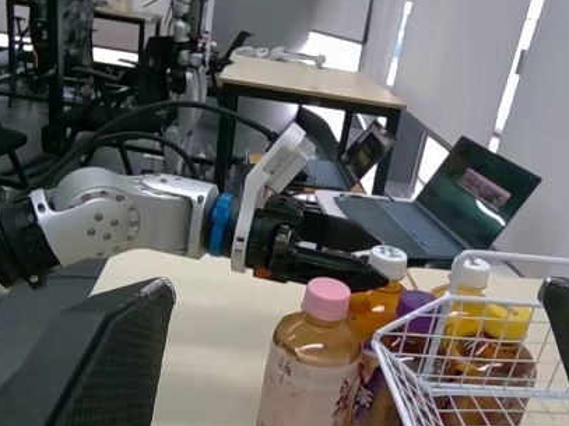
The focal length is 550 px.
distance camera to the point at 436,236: 45.7 inches
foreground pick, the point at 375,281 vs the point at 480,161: the point at 375,281
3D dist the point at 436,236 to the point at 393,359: 36.7 inches
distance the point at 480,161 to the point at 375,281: 36.5 inches
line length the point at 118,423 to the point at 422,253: 41.1 inches
